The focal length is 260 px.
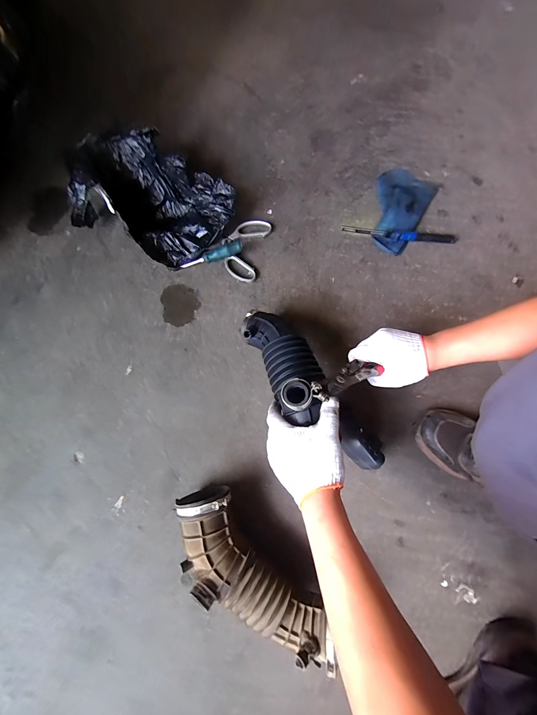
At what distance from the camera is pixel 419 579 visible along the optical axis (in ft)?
1.587

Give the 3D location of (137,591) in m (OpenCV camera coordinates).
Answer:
(-0.242, 0.434, 0.483)

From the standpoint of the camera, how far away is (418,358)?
1.394 feet

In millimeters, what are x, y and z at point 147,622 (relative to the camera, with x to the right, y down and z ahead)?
(-215, 471, 464)

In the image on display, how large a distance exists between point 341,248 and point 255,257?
0.216 meters

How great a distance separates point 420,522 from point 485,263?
61.7 cm

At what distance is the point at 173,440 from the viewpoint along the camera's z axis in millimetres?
539

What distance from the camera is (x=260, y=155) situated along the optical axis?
0.742 m

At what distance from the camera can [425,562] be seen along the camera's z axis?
493 mm

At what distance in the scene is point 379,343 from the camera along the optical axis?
0.437 meters

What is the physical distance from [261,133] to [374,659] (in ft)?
3.528

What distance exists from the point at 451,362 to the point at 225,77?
1080mm

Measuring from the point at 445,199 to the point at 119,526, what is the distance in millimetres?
1089

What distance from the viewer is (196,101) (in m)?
0.796

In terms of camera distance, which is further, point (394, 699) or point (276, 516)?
point (276, 516)

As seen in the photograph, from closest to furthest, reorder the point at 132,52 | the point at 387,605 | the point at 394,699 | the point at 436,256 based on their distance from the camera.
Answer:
the point at 394,699 → the point at 387,605 → the point at 436,256 → the point at 132,52

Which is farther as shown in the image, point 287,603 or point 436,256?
point 436,256

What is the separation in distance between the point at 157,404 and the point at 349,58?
129.0cm

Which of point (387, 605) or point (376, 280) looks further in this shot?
point (376, 280)

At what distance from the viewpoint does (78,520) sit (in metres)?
0.506

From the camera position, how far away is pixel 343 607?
264 mm

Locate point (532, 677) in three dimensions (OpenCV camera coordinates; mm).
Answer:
(382, 463, 378)

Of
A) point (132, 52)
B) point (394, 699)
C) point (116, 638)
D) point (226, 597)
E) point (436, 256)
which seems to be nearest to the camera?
point (394, 699)
